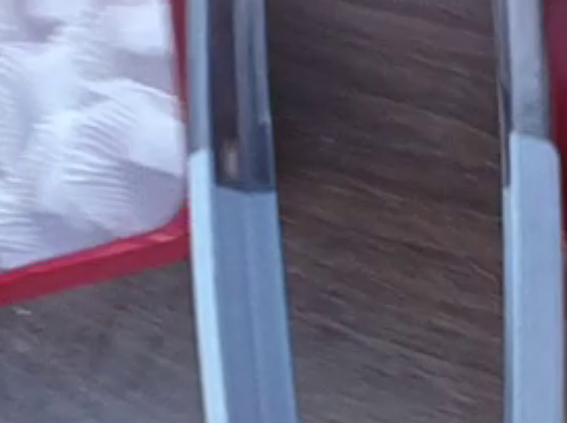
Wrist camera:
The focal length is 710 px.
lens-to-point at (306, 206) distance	29.2 cm.
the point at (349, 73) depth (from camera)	29.1 cm.
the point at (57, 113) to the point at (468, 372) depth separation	5.3 cm.
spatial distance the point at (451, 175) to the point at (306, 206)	6.1 cm.
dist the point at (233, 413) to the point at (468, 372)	21.8 cm.
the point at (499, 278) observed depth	26.1 cm.
